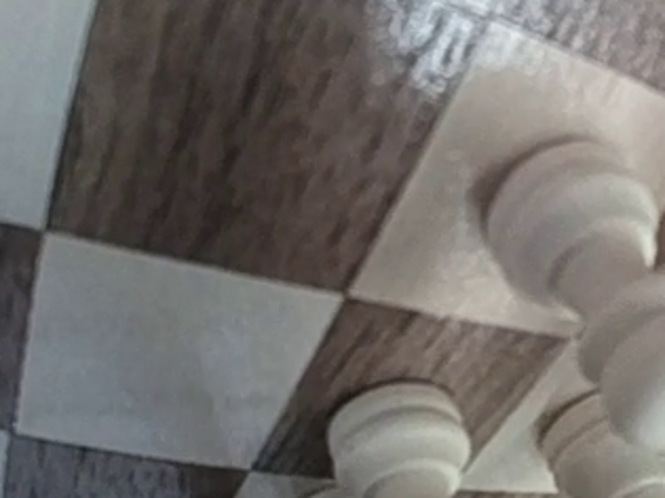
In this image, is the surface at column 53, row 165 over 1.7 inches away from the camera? yes
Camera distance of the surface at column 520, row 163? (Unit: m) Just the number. 0.064
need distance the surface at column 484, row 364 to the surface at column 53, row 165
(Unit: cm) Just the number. 5.2
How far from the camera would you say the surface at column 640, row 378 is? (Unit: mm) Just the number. 47
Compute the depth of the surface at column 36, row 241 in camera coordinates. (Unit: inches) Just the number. 2.4
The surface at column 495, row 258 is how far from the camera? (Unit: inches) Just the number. 2.7
